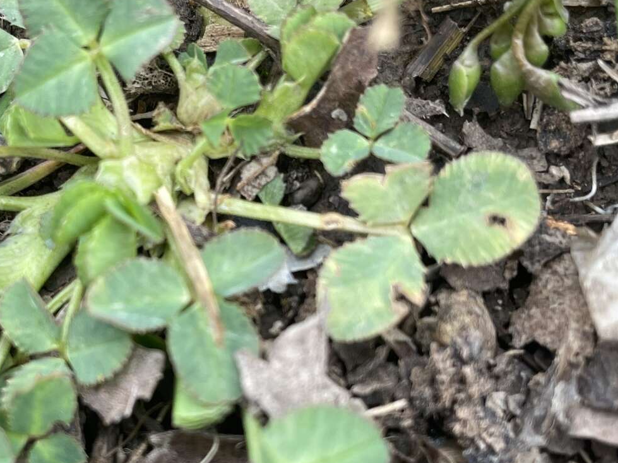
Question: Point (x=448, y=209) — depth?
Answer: 14.0 centimetres.

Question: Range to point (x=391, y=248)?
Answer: 13.9 centimetres.

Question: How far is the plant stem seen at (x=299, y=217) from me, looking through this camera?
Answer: 14.4 centimetres.

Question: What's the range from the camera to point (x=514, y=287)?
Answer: 14.6 centimetres.

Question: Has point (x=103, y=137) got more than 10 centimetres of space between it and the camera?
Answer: Yep.

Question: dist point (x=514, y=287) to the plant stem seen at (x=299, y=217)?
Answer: 2.6 centimetres.

